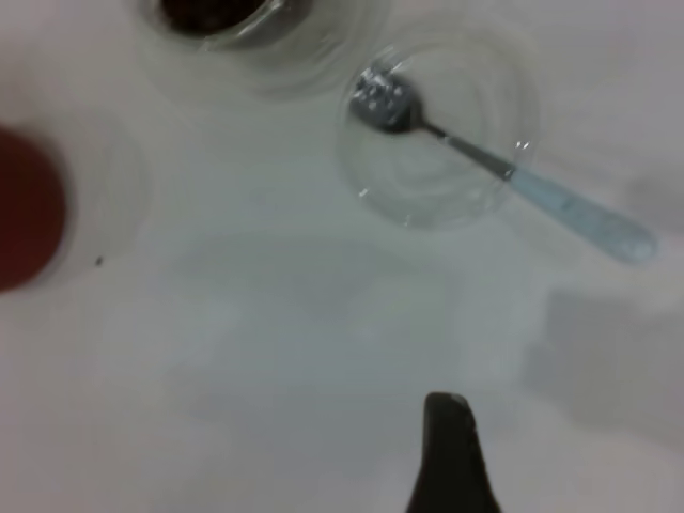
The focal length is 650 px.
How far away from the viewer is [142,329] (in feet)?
1.171

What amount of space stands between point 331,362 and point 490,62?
0.159 m

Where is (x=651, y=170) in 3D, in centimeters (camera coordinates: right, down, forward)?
(13.0, -3.8, 27.1)

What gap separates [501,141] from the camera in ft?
0.958

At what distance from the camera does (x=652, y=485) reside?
0.885 feet

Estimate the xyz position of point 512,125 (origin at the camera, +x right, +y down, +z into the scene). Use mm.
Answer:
(78, -61, 291)

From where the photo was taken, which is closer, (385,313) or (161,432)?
(385,313)

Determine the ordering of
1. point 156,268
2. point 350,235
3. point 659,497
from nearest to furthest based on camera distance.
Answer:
1. point 659,497
2. point 350,235
3. point 156,268

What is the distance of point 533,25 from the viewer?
288mm

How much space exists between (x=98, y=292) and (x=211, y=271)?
0.238 feet

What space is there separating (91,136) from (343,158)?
151 millimetres

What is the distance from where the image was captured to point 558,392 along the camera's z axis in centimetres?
28.3

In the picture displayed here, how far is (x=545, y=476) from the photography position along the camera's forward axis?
284 millimetres

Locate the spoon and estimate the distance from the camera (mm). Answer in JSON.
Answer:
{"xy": [502, 172], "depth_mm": 292}

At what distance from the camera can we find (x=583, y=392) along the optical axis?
0.279m

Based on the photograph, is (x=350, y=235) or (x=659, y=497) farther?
(x=350, y=235)

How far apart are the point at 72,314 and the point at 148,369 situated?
0.058 metres

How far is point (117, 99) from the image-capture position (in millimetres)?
361
